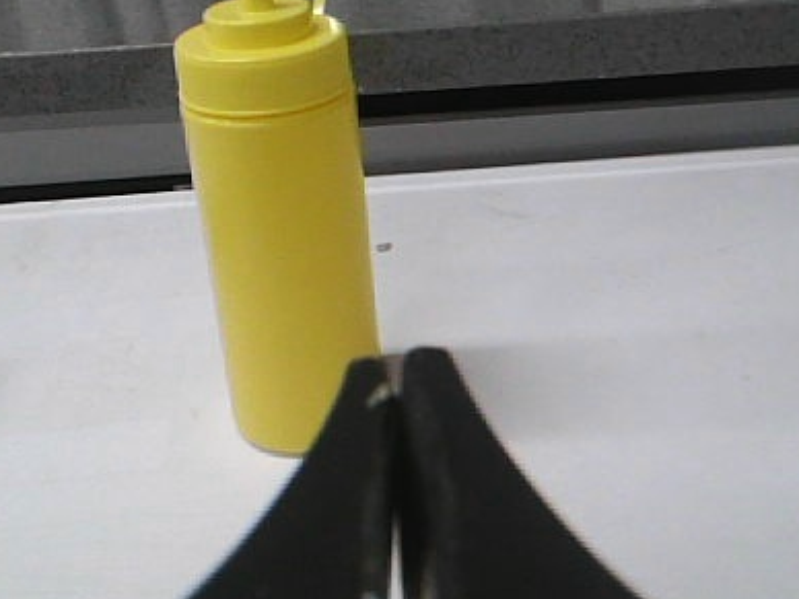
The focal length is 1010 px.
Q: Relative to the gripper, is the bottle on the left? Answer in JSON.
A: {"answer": true}
